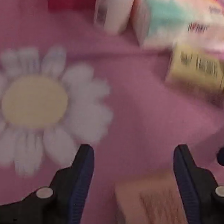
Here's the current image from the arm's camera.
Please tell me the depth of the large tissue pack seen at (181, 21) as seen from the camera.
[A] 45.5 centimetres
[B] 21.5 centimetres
B
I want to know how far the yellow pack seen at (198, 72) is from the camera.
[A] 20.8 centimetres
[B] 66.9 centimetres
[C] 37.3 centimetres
A
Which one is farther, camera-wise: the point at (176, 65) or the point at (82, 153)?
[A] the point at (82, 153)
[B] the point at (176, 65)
B
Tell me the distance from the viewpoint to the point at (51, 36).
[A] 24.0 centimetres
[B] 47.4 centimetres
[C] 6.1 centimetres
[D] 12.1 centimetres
A
